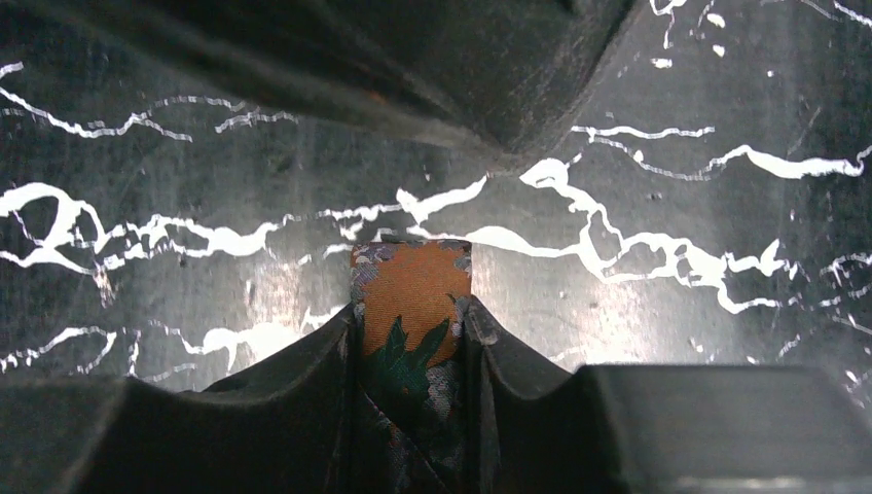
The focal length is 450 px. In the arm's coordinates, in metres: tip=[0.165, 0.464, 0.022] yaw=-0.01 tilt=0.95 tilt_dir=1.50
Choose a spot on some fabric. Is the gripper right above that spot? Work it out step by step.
Fabric: pixel (409, 277)
Spot straight below the gripper: (413, 304)
Error right in the image ≈ -0.003 m
Error up in the image ≈ 0.008 m
Image right, in the arm's axes = (cos(yaw), sin(yaw)) = (cos(-0.01), sin(-0.01)) = (1.000, -0.010)
Image up, in the arm's axes = (-sin(yaw), cos(yaw)) = (0.010, 1.000)
Move = error right × image right + error up × image up = -0.003 × (1.000, -0.010) + 0.008 × (0.010, 1.000) = (-0.003, 0.008) m
Target = tip + move = (0.165, 0.464) + (-0.003, 0.008) = (0.162, 0.472) m
Distance to move = √((-0.003)² + 0.008²) = 0.009 m
Lined up (within 0.02 m)? 0.009 < 0.02, so yes
